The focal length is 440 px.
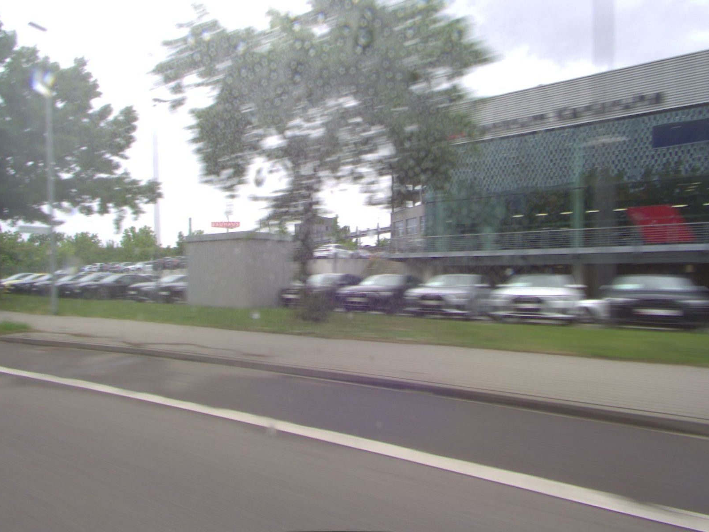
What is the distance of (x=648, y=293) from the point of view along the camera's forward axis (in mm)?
10067

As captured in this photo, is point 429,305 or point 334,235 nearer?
point 429,305

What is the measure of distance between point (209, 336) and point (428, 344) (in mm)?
5007

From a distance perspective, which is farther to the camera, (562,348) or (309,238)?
(309,238)

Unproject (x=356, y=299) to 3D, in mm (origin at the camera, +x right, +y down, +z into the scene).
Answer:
(34, 1019, 13682)

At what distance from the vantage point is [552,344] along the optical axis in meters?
7.85

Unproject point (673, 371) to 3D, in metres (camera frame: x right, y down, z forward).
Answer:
(4.39, 1.40, 6.18)

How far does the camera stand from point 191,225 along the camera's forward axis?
59369mm

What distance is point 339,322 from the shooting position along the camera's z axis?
1089cm

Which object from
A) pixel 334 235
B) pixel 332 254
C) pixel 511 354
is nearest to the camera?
pixel 511 354

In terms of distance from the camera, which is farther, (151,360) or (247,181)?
(247,181)

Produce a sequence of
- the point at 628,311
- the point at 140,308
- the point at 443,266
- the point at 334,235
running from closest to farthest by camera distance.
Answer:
the point at 628,311
the point at 140,308
the point at 443,266
the point at 334,235

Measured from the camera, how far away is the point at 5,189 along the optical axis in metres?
18.3

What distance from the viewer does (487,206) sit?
3042 inches

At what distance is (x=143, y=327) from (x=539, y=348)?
9.73 m

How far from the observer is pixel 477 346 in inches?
317

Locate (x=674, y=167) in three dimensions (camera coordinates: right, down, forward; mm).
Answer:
(54090, -16031, 76483)

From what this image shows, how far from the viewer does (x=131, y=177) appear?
2682 cm

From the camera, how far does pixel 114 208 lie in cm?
2289

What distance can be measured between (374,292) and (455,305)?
8.44ft

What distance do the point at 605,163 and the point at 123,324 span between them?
42.4ft

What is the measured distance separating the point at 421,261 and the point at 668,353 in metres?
23.4

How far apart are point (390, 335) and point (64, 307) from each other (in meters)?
14.7
